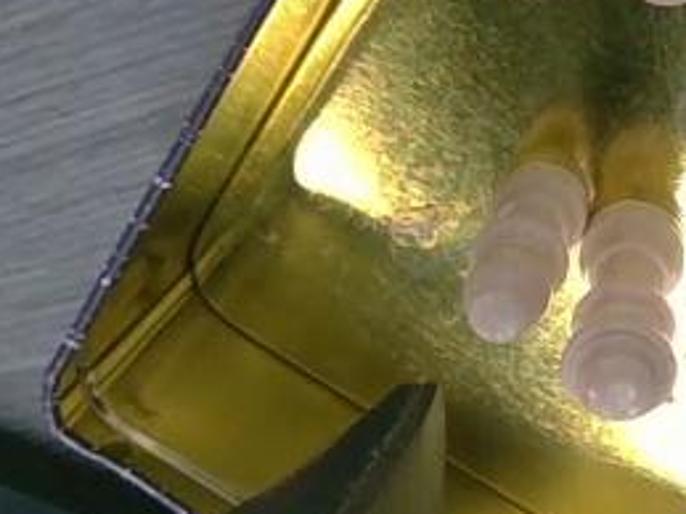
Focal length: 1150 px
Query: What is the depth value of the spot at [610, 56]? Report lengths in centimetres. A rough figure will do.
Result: It's about 18 cm away.
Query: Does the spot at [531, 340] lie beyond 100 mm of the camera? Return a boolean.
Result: True
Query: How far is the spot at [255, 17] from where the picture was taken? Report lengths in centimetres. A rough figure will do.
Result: 14 cm.
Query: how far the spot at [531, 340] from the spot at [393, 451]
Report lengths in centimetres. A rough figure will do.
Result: ~9 cm
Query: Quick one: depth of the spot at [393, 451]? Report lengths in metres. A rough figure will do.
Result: Estimated at 0.12 m.
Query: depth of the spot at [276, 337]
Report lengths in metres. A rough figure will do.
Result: Around 0.22 m.
